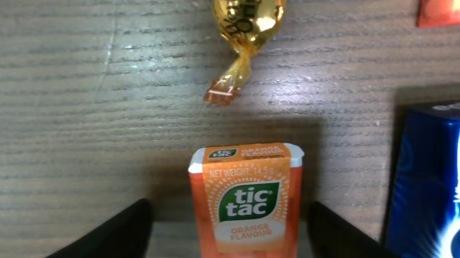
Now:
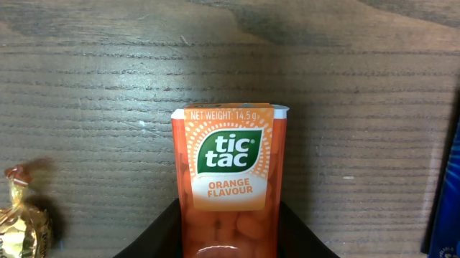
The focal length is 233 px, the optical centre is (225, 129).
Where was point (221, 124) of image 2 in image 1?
moved
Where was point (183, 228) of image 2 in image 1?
on the gripper
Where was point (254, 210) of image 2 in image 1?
moved
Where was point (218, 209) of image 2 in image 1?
moved
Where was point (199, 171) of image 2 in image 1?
moved
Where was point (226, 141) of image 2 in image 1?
moved
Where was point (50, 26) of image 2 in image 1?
out of view
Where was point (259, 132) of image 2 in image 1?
moved
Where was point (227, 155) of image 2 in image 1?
moved
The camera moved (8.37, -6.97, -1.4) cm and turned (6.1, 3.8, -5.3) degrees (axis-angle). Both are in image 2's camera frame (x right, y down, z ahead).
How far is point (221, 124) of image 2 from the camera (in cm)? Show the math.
In image 1: it moved, so can't triangulate
Estimated depth ≈ 7.0 cm
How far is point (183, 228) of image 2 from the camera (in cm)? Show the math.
In image 1: it moves with the camera, so can't triangulate
Estimated depth ≈ 8.0 cm
